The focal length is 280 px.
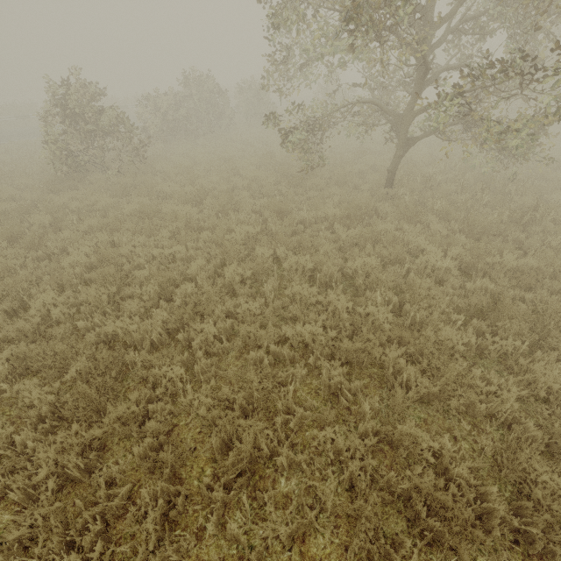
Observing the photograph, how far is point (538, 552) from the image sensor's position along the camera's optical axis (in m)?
2.71

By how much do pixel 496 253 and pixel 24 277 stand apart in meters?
10.3

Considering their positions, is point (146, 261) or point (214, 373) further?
point (146, 261)

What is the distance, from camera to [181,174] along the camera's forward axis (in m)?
11.7

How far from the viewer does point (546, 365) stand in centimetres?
394

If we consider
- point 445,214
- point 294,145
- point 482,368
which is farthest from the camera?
point 294,145

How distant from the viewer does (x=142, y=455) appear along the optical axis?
3363mm

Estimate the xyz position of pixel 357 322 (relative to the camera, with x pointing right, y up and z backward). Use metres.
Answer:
(1.31, -0.71, -4.79)

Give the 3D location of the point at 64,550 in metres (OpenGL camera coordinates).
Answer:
(-2.07, -2.58, -2.68)

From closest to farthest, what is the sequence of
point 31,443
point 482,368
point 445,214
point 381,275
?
point 31,443
point 482,368
point 381,275
point 445,214

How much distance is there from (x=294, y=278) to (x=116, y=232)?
5.31 m

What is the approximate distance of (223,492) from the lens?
10.2ft

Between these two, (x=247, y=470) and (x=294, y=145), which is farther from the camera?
(x=294, y=145)

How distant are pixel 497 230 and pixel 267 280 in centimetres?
602

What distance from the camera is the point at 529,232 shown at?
736 centimetres

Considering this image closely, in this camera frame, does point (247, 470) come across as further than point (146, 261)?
No

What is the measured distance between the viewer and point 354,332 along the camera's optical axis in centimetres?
487

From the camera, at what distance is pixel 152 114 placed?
51.7 ft

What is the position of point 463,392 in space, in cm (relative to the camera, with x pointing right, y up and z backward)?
(248, -152, -380)

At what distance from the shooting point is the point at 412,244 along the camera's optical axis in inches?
261

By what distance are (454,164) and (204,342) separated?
11.2m
